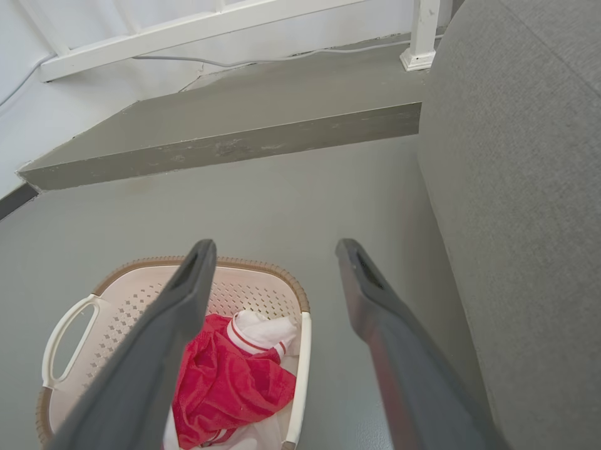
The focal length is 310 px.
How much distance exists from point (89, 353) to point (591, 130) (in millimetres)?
501

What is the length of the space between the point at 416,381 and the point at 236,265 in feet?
1.045

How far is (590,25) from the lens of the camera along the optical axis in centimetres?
20.7

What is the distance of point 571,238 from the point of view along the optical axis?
7.09 inches

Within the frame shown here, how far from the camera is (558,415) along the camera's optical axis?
185 mm

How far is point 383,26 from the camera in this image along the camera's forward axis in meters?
0.806

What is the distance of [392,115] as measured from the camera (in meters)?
0.621

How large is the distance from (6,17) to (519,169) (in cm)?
93.2

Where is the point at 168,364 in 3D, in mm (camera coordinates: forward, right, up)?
(69, -31, -33)

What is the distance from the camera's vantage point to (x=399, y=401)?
64mm

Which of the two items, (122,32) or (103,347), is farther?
(122,32)

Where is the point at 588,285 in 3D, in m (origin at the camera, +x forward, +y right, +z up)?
(0.168, 0.148, -0.031)

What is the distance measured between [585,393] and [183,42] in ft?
2.499

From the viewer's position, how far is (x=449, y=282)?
1.461 feet

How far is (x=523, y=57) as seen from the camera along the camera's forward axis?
0.236 meters

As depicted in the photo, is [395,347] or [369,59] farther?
[369,59]

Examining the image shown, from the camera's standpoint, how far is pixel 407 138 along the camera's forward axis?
649 millimetres

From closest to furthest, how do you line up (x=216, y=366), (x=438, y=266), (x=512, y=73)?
(x=512, y=73)
(x=216, y=366)
(x=438, y=266)

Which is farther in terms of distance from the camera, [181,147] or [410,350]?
[181,147]

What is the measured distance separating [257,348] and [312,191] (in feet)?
1.053

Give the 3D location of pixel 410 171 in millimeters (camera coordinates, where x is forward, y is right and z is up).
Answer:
(589, 203, 99)

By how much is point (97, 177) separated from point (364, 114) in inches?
26.24

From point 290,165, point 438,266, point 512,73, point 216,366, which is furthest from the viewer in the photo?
point 290,165
